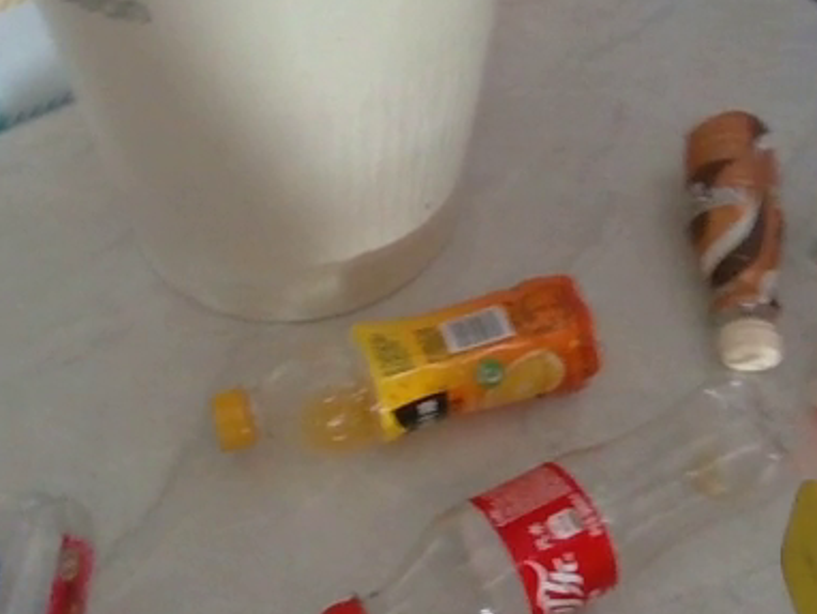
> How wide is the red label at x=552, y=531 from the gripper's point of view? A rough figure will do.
4 cm
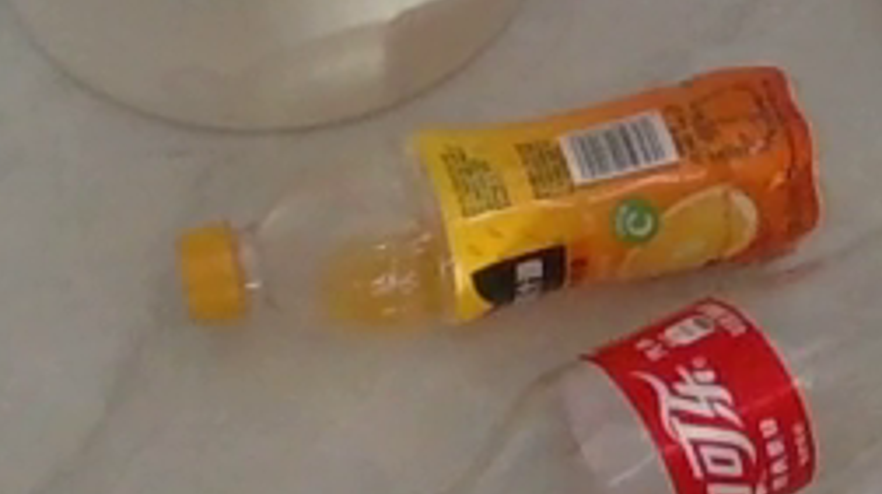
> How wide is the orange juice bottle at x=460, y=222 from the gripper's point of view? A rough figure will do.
5 cm
